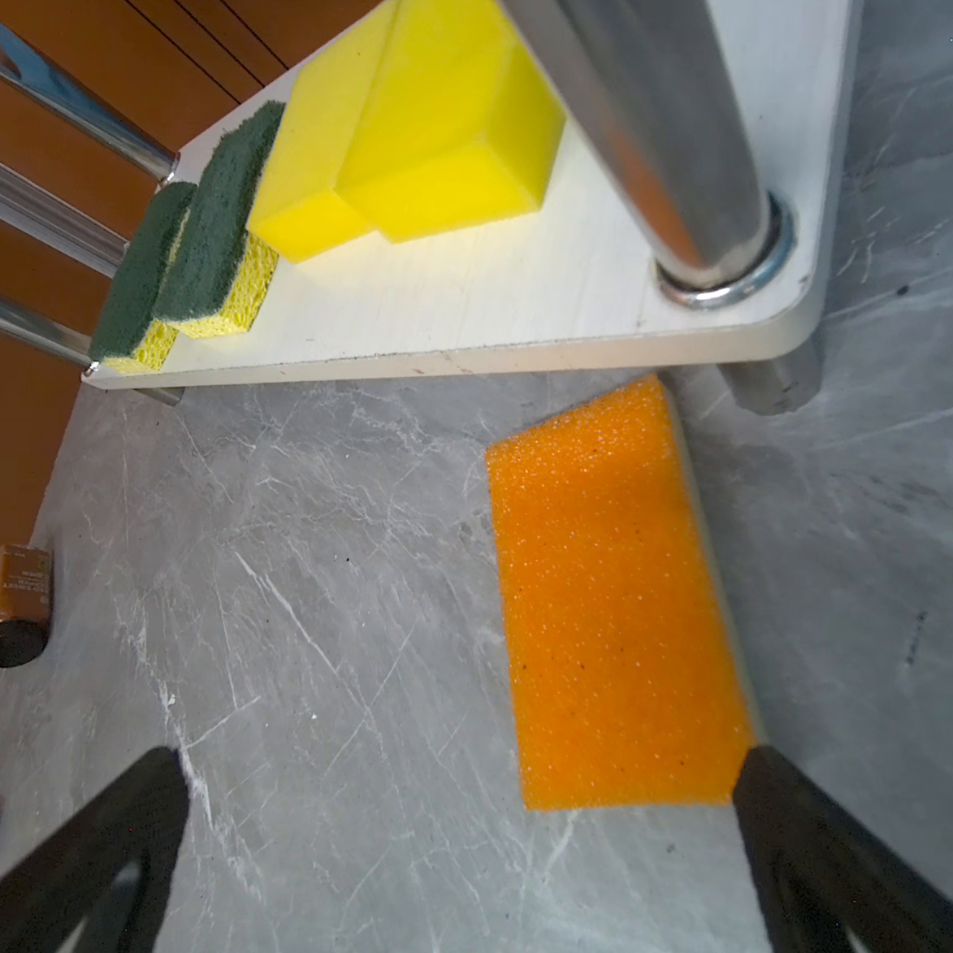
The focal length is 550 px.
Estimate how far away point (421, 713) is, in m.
0.220
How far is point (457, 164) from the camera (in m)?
0.159
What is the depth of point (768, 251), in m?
0.117
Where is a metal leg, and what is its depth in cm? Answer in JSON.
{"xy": [770, 385], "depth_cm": 15.7}
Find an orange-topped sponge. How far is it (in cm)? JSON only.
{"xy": [629, 699], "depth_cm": 15.4}
